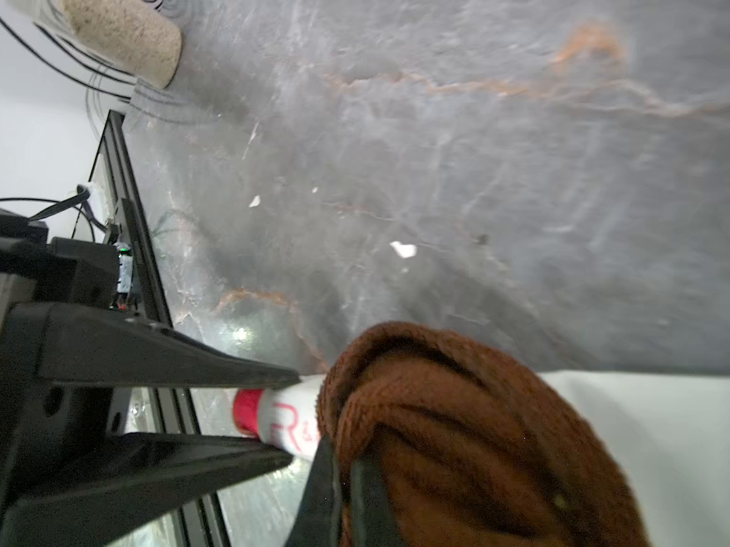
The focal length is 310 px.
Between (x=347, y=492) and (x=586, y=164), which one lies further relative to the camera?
(x=586, y=164)

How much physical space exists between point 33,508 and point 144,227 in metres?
0.311

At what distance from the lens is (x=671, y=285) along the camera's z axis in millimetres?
84

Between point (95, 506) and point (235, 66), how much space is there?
0.264 metres

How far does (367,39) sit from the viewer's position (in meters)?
0.154

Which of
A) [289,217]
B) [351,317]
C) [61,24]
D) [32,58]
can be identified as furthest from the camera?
[32,58]

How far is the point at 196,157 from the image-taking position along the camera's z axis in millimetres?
259

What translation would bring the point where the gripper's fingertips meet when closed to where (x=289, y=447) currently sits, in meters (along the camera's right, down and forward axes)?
(-0.022, 0.009, 0.016)

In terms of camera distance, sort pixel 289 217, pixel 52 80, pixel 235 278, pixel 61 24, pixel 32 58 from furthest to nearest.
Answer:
pixel 52 80
pixel 32 58
pixel 61 24
pixel 235 278
pixel 289 217

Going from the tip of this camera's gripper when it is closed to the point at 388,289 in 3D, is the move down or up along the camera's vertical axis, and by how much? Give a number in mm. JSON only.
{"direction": "up", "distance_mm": 44}

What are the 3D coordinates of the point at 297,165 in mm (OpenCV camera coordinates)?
(-40, -59, 176)

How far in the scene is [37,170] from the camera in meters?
0.465

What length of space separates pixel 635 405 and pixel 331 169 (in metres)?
0.142

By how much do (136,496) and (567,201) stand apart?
0.499 ft

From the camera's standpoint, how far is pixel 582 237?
0.095 meters

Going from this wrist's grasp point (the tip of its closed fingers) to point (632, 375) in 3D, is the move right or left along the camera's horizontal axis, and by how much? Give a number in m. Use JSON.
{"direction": "right", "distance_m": 0.076}

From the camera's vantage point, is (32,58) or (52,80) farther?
(52,80)

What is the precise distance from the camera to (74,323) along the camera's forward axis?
0.267 feet

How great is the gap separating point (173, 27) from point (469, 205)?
373 mm

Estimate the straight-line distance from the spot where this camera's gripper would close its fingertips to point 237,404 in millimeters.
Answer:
58

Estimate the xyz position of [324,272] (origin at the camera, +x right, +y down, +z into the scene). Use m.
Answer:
(-0.022, -0.001, 0.155)

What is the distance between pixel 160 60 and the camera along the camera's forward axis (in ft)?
0.978

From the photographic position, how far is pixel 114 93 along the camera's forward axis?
44.6 centimetres

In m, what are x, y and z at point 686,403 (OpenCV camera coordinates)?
(0.077, 0.029, 0.080)

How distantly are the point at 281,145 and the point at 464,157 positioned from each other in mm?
117

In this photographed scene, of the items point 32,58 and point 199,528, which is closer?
point 199,528

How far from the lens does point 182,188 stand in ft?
0.879
